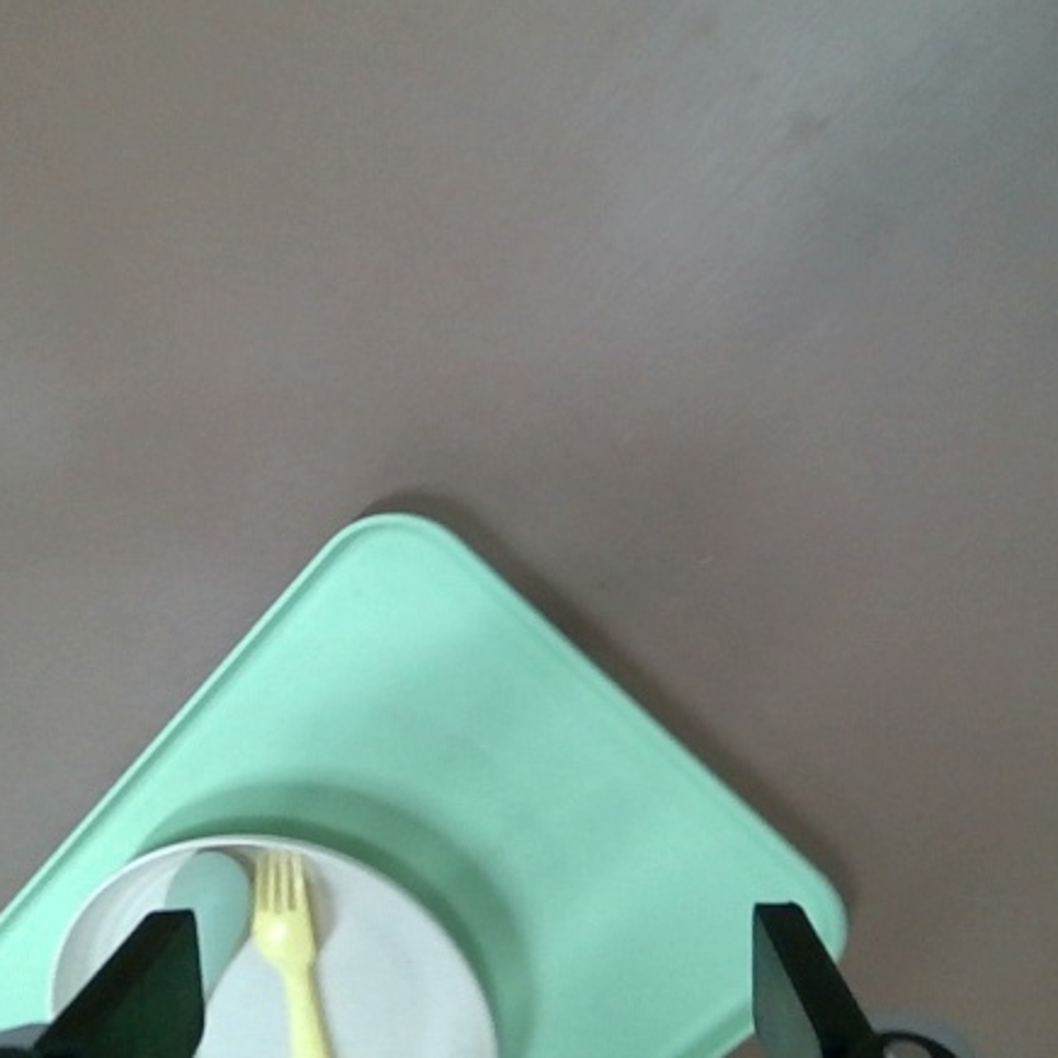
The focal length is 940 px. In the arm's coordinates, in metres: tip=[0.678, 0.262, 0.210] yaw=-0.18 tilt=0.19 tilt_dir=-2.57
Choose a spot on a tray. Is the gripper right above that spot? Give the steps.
Tray: pixel (401, 719)
Spot straight below the gripper: (579, 601)
Error right in the picture ≈ -0.072 m
Error up in the picture ≈ -0.050 m
Picture right, in the arm's axes = (cos(yaw), sin(yaw)) = (cos(-0.18), sin(-0.18)) = (0.984, -0.179)
Picture up, in the arm's axes = (-sin(yaw), cos(yaw)) = (0.179, 0.984)
Move = error right × picture right + error up × picture up = -0.072 × (0.984, -0.179) + (-0.050) × (0.179, 0.984) = (-0.080, -0.036) m
New position = tip + move = (0.678, 0.262) + (-0.080, -0.036) = (0.598, 0.226) m
Distance to move = √((-0.080)² + (-0.036)²) = 0.088 m
Lined up (within 0.02 m)? 0.088 ≥ 0.02, so no
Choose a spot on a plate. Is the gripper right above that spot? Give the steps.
Plate: pixel (413, 1034)
Spot straight below the gripper: (579, 601)
Error right in the picture ≈ -0.075 m
Error up in the picture ≈ -0.201 m
Picture right, in the arm's axes = (cos(yaw), sin(yaw)) = (cos(-0.18), sin(-0.18)) = (0.984, -0.179)
Picture up, in the arm's axes = (-sin(yaw), cos(yaw)) = (0.179, 0.984)
Move = error right × picture right + error up × picture up = -0.075 × (0.984, -0.179) + (-0.201) × (0.179, 0.984) = (-0.110, -0.184) m
New position = tip + move = (0.678, 0.262) + (-0.110, -0.184) = (0.568, 0.078) m
Distance to move = √((-0.110)² + (-0.184)²) = 0.214 m
Lined up (within 0.02 m)? 0.214 ≥ 0.02, so no
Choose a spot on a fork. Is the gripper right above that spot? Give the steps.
Fork: pixel (282, 913)
Spot straight below the gripper: (579, 601)
Error right in the picture ≈ -0.125 m
Error up in the picture ≈ -0.134 m
Picture right, in the arm's axes = (cos(yaw), sin(yaw)) = (cos(-0.18), sin(-0.18)) = (0.984, -0.179)
Picture up, in the arm's axes = (-sin(yaw), cos(yaw)) = (0.179, 0.984)
Move = error right × picture right + error up × picture up = -0.125 × (0.984, -0.179) + (-0.134) × (0.179, 0.984) = (-0.147, -0.109) m
New position = tip + move = (0.678, 0.262) + (-0.147, -0.109) = (0.531, 0.153) m
Distance to move = √((-0.147)² + (-0.109)²) = 0.183 m
Lined up (within 0.02 m)? 0.183 ≥ 0.02, so no
